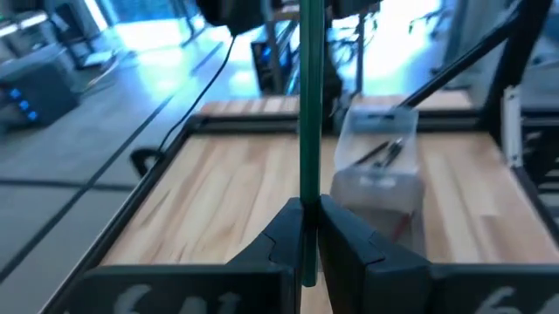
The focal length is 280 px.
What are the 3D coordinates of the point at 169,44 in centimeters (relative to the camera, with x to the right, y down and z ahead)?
(-171.5, -176.0, 425.9)

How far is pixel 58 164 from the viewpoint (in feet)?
7.460

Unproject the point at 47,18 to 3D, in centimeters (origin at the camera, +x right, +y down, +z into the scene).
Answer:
(-258.7, -156.1, 309.1)

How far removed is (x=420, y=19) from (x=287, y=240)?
13.866ft

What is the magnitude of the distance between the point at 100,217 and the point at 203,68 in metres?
2.233

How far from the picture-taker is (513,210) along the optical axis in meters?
0.459

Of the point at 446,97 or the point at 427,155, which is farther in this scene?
the point at 446,97

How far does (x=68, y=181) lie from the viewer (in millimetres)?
2080

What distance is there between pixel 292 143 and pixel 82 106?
10.855ft

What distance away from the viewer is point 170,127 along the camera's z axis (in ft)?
8.060

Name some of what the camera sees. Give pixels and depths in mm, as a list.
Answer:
- pencil (308, 113): 87 mm

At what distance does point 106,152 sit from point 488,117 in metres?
2.548

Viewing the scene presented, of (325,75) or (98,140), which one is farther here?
(98,140)

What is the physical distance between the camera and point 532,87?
2.086m

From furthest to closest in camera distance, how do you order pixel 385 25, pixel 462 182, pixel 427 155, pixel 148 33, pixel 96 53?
pixel 148 33
pixel 96 53
pixel 385 25
pixel 427 155
pixel 462 182

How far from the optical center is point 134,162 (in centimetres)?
69.0

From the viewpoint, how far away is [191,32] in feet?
14.681

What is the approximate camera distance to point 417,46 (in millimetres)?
3023
